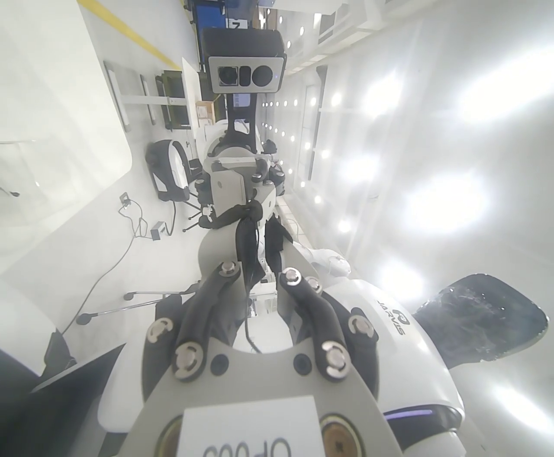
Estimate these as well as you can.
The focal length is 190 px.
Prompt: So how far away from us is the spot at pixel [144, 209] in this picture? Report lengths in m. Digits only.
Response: 2.02

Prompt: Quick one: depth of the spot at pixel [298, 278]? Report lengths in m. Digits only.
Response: 0.09

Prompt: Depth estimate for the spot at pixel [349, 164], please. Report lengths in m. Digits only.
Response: 4.98

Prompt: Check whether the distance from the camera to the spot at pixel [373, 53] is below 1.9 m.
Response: No.

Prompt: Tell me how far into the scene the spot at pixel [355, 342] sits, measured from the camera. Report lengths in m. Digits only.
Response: 0.07

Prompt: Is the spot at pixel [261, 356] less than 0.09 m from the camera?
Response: Yes.

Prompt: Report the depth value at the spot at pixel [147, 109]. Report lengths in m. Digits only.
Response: 2.22

